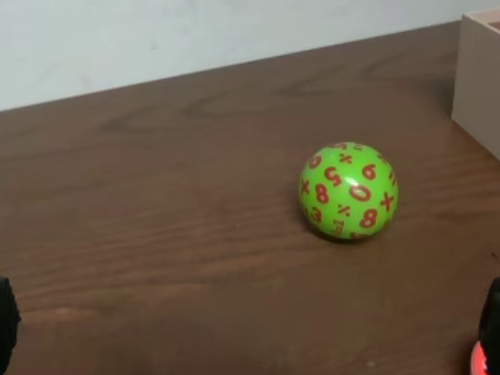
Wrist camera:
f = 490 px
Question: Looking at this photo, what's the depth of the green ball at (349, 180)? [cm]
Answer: Looks like 30.9 cm.

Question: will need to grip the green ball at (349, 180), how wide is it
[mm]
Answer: The green ball at (349, 180): about 63 mm.

